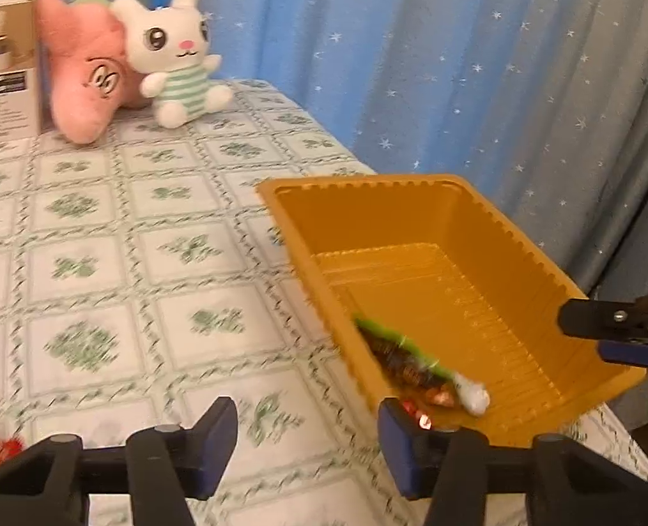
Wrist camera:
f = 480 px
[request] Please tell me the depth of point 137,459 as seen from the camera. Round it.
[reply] About 8 cm.
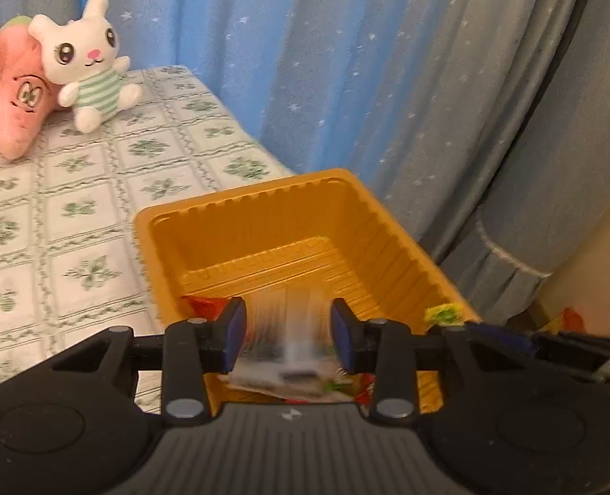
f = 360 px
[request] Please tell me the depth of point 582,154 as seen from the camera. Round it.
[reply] About 73 cm.
